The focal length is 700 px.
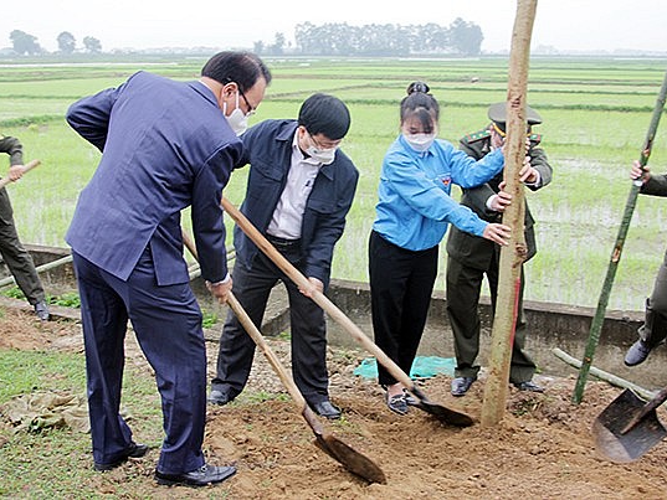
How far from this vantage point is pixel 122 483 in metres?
3.00

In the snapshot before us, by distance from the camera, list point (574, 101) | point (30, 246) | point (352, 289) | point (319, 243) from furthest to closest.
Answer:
point (574, 101) > point (30, 246) > point (352, 289) > point (319, 243)

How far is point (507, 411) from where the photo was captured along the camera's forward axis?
3828 millimetres

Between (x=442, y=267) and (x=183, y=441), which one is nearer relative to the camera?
(x=183, y=441)

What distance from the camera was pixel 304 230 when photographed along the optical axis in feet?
12.1

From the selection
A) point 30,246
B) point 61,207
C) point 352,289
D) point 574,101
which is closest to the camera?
point 352,289

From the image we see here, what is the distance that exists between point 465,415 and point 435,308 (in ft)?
6.23

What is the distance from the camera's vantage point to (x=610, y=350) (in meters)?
5.03

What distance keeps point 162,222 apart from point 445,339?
129 inches

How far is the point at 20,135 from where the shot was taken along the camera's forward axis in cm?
1393

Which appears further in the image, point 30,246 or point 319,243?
point 30,246

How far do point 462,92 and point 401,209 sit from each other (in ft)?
58.3

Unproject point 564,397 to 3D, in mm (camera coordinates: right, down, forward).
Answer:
(1387, 888, 4190)

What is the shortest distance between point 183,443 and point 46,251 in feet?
15.5

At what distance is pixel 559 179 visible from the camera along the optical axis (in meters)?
9.24

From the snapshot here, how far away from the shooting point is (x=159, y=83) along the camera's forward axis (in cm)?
276

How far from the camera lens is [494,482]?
304cm

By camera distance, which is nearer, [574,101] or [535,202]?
[535,202]

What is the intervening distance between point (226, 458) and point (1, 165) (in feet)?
30.0

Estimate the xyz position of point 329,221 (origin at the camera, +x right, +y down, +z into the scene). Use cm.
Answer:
(-2, -15, 373)

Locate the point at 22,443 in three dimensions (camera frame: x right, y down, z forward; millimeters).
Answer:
(-1498, 935, 3339)

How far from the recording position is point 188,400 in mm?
2826

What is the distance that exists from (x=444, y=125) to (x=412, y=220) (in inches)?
393
